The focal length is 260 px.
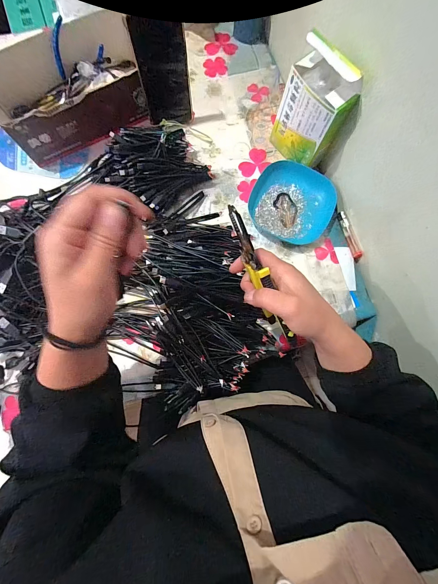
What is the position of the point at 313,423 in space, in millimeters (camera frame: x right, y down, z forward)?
(101, 142, 277)

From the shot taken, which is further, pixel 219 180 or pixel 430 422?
pixel 219 180

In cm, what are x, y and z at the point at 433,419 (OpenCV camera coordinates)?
(23.2, 13.8, 27.8)

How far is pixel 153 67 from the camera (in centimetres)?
46.1

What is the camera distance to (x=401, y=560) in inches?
5.06

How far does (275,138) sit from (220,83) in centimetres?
17.0

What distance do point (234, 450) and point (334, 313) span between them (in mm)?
171

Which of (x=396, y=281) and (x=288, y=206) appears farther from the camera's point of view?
(x=288, y=206)

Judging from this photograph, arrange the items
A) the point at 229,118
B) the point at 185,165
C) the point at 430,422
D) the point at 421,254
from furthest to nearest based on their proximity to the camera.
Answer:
the point at 229,118, the point at 185,165, the point at 421,254, the point at 430,422

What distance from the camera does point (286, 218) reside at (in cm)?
45.5

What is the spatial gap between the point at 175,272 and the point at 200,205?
0.162 meters

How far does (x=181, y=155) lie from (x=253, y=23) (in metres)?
0.308

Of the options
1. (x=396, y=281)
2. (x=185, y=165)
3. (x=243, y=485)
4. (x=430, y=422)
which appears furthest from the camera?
(x=185, y=165)

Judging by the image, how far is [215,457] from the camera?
0.790 feet

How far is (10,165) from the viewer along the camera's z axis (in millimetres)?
463

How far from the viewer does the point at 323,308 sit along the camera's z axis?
27.3cm

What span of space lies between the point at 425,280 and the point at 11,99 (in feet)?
2.301

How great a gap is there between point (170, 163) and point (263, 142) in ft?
0.611

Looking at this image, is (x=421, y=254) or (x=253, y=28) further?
(x=253, y=28)

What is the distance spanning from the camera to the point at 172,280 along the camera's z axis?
359 millimetres

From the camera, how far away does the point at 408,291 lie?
365 mm

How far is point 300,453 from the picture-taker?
0.243 m

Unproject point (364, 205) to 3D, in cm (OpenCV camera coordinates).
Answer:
(23.8, -14.1, 42.1)
